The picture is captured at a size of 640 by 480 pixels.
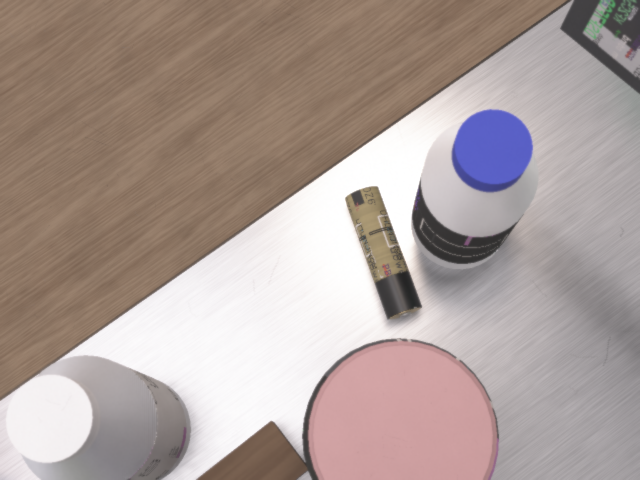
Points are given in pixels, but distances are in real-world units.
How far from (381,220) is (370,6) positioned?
0.95 metres

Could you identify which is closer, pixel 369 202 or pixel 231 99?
pixel 369 202

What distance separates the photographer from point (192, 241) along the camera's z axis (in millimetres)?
1357

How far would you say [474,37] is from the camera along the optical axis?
1404 mm

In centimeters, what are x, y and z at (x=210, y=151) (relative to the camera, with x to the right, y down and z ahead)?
(-14.3, -11.6, 138.1)

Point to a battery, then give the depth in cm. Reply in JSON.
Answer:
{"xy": [383, 252], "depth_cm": 51.5}

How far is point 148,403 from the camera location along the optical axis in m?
0.41

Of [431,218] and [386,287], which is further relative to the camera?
[386,287]

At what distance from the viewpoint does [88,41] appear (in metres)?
1.42

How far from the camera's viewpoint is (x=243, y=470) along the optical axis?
1.613ft

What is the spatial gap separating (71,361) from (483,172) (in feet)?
0.57

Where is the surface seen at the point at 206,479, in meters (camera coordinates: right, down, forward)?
(-0.053, 0.111, 0.491)

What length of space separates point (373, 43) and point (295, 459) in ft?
3.24

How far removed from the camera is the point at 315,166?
4.504 ft

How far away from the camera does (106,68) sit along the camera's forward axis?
1408mm

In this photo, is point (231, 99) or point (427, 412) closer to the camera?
point (427, 412)

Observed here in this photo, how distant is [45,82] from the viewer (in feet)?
4.61

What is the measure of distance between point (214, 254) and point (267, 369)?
0.211ft
